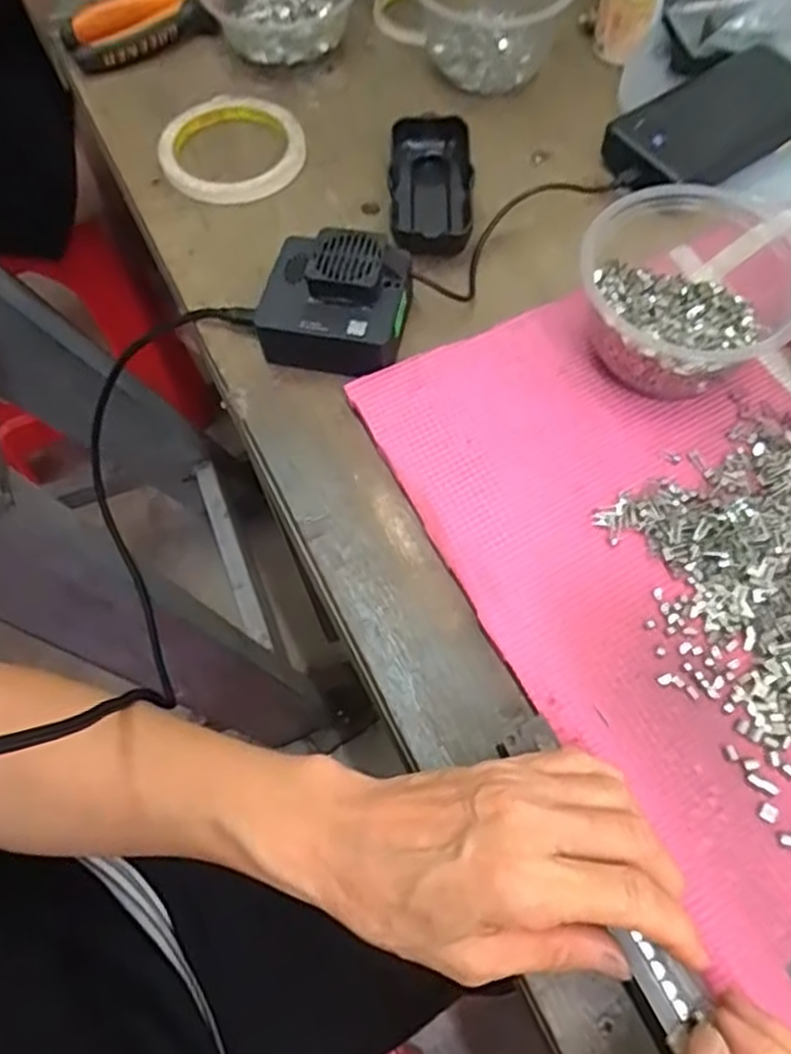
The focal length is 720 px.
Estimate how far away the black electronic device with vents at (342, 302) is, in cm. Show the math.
Edges: (258, 302), (411, 302)
Physical size ≈ 8.8 cm
Size in the image = 411 - 258 = 153 px
Distance = focal length * physical size / size in the image = 720 * 8.8 / 153 = 41.4 cm
